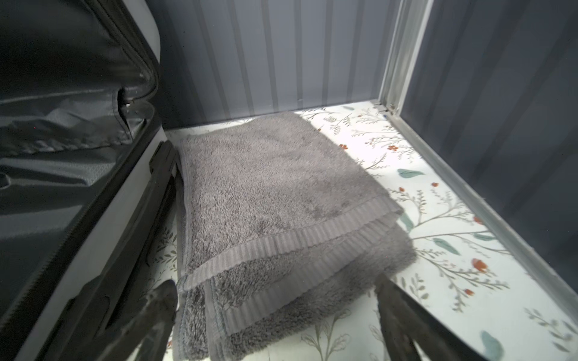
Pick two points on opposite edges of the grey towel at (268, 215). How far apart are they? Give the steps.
Actual size ~ 26.9 cm
Edges: (243, 124), (301, 330)
Apparent size = sqrt((301 - 243)**2 + (330 - 124)**2) = 214 px
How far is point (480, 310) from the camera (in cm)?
16.4
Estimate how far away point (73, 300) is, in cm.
12.6
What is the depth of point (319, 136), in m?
0.271
